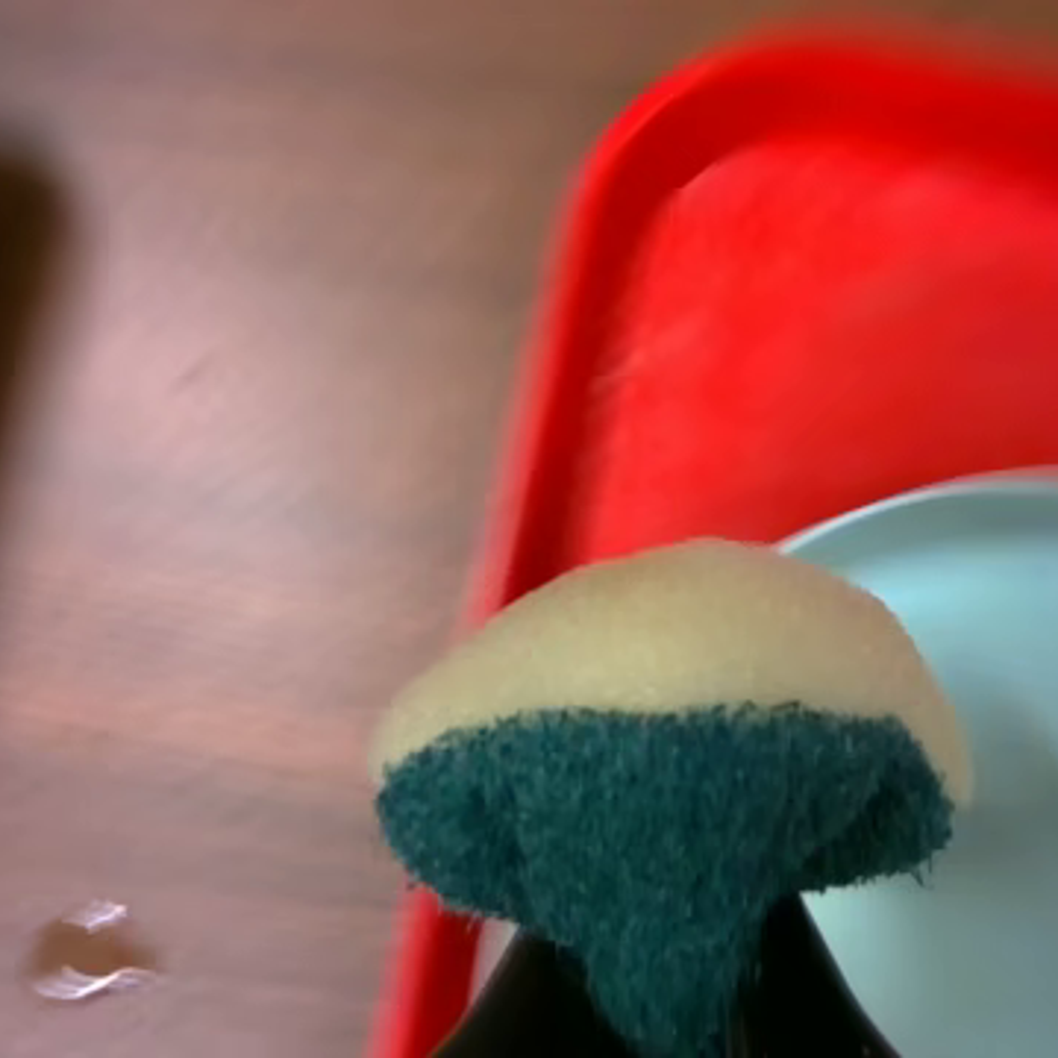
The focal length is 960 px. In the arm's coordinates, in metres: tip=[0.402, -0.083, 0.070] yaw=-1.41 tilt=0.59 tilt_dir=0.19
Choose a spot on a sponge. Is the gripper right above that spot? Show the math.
Sponge: pixel (665, 780)
Spot straight below the gripper: (665, 870)
Offset right in the image ≈ 0.001 m
Offset up in the image ≈ 0.012 m
Image right, in the arm's axes = (cos(yaw), sin(yaw)) = (cos(-1.41), sin(-1.41)) = (0.160, -0.987)
Image up, in the arm's axes = (-sin(yaw), cos(yaw)) = (0.987, 0.160)
Move = offset right · image right + offset up · image up = 0.001 · (0.160, -0.987) + 0.012 · (0.987, 0.160) = (0.012, 0.001) m
Target = tip + move = (0.402, -0.083) + (0.012, 0.001) = (0.414, -0.082) m
Length of the move = √(0.012² + 0.001²) = 0.012 m
Lined up (within 0.02 m)? 0.012 < 0.02, so yes
